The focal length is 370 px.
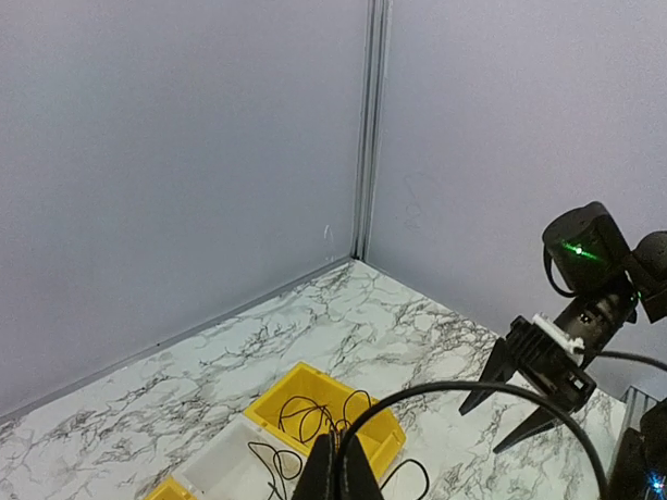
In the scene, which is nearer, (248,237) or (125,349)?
(125,349)

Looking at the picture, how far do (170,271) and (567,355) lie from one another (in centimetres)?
59.1

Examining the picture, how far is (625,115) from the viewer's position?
1.413 feet

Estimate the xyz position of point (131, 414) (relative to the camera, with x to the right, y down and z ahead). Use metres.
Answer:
(-0.315, 0.254, 0.472)

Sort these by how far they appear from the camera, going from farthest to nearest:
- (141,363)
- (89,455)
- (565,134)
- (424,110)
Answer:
(424,110), (141,363), (565,134), (89,455)

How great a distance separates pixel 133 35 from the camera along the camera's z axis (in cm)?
40.6

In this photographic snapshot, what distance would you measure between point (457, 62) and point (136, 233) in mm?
649

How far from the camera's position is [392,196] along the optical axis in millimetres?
842

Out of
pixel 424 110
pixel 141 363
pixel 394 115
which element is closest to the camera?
pixel 141 363

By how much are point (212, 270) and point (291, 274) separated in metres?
0.206

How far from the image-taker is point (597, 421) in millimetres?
465

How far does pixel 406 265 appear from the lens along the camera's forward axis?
0.875m

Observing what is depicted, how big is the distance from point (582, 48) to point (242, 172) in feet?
2.061

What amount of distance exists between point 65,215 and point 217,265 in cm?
29.9

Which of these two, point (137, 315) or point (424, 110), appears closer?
point (137, 315)

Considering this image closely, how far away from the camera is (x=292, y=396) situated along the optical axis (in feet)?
1.574

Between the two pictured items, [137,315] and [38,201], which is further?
[137,315]

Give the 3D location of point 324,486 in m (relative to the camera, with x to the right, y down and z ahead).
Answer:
(-0.002, 0.049, 0.065)

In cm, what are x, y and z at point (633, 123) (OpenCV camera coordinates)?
(47.5, -20.4, 42.4)

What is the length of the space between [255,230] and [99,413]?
440 mm

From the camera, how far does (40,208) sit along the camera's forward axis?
1.320 feet

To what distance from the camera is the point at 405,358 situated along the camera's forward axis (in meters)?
0.618

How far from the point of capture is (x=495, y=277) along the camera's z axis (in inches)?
27.81
